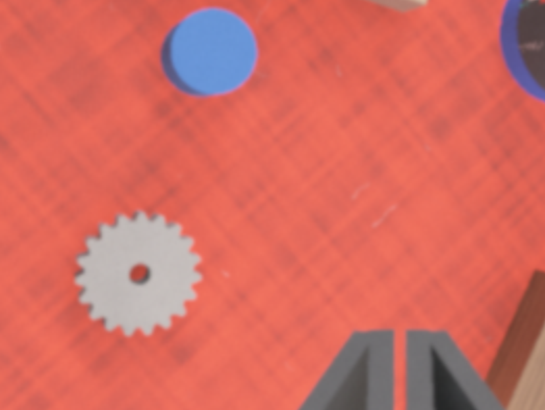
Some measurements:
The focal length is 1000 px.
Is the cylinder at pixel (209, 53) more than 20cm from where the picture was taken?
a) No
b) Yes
b) Yes
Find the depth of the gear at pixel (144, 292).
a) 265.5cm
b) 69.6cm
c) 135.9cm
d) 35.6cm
d) 35.6cm
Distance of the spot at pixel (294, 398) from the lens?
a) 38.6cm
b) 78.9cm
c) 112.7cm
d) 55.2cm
a) 38.6cm
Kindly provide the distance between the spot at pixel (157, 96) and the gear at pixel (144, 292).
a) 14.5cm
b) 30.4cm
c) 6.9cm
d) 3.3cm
c) 6.9cm
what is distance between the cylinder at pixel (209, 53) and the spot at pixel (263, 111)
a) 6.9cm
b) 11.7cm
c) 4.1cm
c) 4.1cm
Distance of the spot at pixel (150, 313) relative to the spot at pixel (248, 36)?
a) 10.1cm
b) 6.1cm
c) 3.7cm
a) 10.1cm
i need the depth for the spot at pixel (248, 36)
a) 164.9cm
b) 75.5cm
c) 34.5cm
c) 34.5cm
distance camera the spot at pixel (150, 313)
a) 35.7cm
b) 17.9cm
a) 35.7cm
